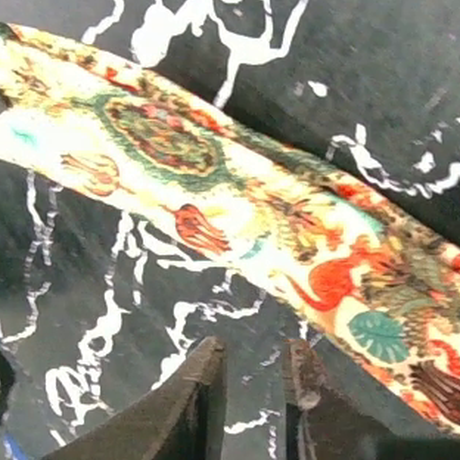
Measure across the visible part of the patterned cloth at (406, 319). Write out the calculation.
True span: about 3.7 cm
Opposite edges: (375, 375), (449, 244)
Apparent span = sqrt((449 - 375)^2 + (375 - 244)^2) = 150 px
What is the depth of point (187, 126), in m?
0.167
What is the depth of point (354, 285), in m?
0.152
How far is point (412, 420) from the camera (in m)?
0.170
